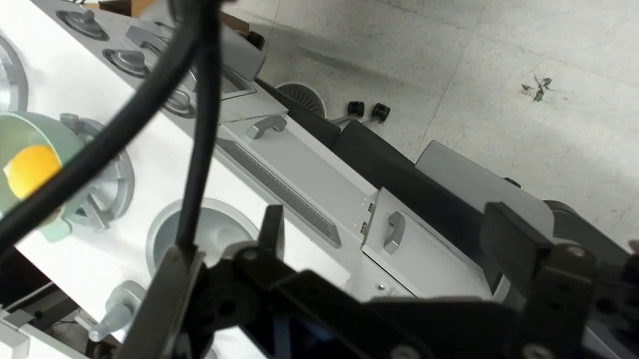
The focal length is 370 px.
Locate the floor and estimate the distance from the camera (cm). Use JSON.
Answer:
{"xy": [389, 54], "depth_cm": 116.0}

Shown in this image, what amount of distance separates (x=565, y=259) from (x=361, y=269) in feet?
1.124

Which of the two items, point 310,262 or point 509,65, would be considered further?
point 509,65

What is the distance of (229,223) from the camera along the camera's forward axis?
0.420 metres

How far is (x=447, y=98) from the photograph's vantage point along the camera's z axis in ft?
3.773

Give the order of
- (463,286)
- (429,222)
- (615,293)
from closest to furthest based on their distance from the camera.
1. (615,293)
2. (463,286)
3. (429,222)

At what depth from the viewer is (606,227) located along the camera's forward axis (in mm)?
1124

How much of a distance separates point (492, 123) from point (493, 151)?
8.8cm

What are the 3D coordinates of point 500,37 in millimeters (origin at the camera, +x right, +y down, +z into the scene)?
(535, -419, 1077)

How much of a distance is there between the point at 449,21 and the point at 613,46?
17.57 inches

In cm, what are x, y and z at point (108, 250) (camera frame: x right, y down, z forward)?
(-26.2, 8.8, 45.6)

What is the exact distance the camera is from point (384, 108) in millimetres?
1180

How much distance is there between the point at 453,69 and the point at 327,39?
1.339 ft

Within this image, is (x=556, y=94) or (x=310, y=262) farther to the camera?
(x=556, y=94)

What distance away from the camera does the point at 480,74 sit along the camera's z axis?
1.112m

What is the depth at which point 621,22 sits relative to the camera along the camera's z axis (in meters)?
0.998

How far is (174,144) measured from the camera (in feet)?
1.310

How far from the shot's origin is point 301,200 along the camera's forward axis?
453 mm
